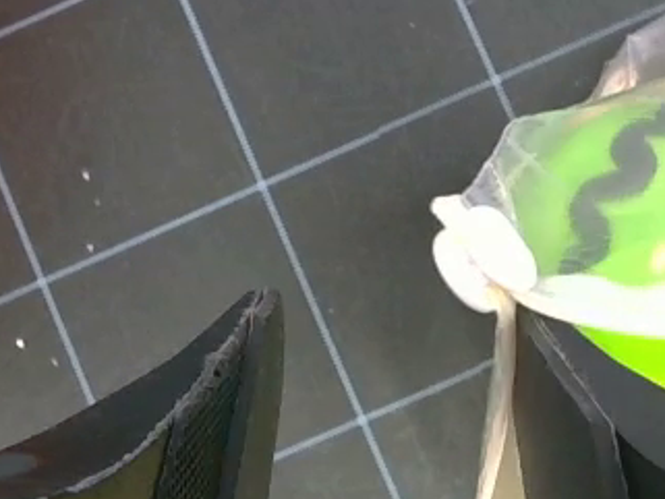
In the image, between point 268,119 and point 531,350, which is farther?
point 268,119

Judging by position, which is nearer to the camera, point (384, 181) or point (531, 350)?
point (531, 350)

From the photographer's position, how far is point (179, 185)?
35.7cm

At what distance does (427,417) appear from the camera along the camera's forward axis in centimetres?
34.3

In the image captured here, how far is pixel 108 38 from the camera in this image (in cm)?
36.1

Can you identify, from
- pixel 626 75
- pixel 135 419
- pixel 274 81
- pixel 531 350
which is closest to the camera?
pixel 135 419

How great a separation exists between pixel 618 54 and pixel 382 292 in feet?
0.466

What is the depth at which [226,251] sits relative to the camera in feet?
1.161

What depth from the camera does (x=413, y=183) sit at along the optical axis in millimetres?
343

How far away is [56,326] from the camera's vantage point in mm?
364

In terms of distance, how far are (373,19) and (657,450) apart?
0.296m

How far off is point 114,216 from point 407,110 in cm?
13.3

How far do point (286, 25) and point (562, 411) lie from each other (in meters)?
0.281

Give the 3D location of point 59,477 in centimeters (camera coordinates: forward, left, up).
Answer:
(7.1, 2.3, -1.9)

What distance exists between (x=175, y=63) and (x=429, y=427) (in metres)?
0.190

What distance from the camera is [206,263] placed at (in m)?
0.355

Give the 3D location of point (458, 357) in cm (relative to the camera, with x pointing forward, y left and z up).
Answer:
(34.1, -5.4, -4.5)

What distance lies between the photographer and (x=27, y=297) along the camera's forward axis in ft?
1.199

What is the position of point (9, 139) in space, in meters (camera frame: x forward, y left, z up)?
(0.366, 0.140, 0.048)

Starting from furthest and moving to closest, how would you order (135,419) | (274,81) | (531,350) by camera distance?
(274,81)
(531,350)
(135,419)

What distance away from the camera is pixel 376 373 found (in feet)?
1.134
